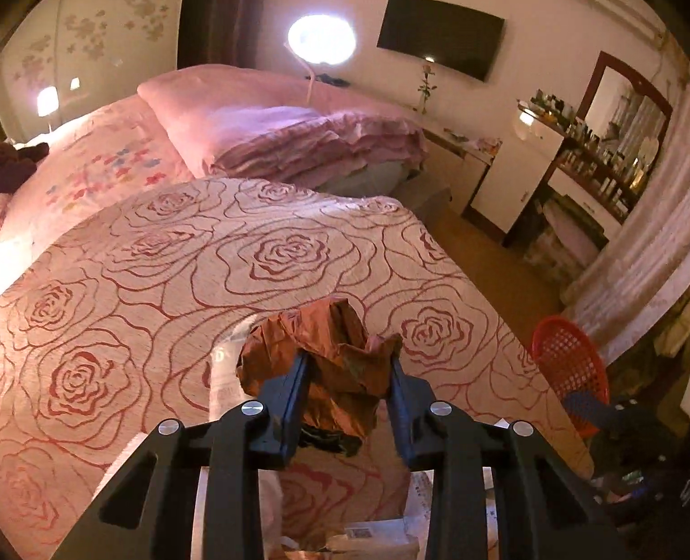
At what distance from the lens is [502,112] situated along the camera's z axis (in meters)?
1.347

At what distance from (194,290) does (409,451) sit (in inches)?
8.25

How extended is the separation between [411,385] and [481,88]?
6.643 feet

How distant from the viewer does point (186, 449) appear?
0.191ft

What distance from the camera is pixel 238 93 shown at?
71.7cm

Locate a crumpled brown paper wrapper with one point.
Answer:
(330, 350)

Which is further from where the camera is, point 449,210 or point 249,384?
point 449,210

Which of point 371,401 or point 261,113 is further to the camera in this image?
point 261,113

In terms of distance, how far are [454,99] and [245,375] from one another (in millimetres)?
2081

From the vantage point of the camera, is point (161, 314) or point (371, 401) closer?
point (371, 401)

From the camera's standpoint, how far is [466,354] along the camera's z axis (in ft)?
0.738

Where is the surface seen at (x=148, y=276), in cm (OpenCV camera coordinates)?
(-17.8, -0.5, 20.6)

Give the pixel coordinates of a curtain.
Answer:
(637, 268)

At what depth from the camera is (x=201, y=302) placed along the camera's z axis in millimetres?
203

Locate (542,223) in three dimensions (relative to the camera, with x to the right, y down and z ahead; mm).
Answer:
(1160, -344, 1318)

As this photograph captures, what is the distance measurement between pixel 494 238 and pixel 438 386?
5.086 ft

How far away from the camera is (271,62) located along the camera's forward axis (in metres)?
2.483

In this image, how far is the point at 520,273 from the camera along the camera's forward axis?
1326 mm

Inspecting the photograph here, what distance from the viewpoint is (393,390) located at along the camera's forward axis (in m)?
0.090
